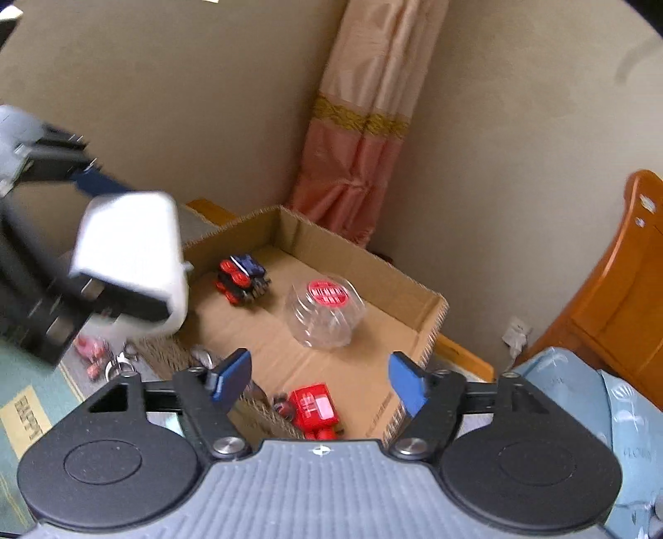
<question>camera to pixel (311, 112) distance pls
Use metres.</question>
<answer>Roughly 0.741m</answer>
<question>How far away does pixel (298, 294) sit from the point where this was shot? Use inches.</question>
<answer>Roughly 12.5in</answer>
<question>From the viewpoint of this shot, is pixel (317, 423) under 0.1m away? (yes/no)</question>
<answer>No</answer>
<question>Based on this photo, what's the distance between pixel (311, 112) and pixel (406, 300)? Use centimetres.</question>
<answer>Roughly 62.1cm</answer>
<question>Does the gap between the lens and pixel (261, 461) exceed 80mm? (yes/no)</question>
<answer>No</answer>
